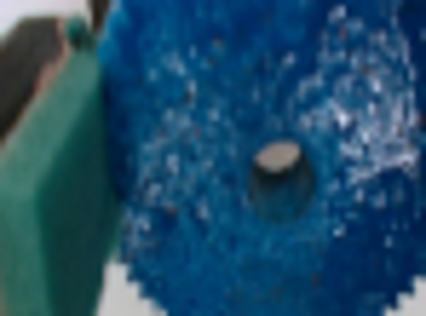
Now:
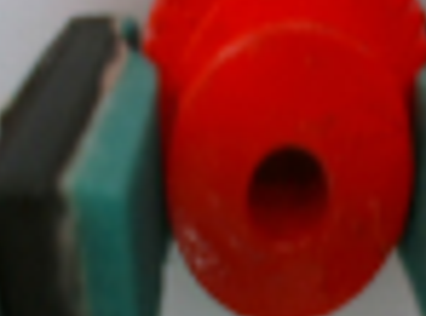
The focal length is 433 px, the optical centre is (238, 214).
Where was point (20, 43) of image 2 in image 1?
out of view
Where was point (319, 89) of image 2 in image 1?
out of view
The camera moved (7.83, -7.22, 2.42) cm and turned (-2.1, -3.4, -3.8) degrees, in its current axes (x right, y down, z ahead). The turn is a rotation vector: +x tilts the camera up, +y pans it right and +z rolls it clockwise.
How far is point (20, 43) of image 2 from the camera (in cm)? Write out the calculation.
In image 1: out of view, so can't triangulate
Depth by eye ≈ 21.7 cm
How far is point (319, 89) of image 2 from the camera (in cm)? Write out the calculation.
In image 1: out of view, so can't triangulate
Depth by eye ≈ 10.1 cm
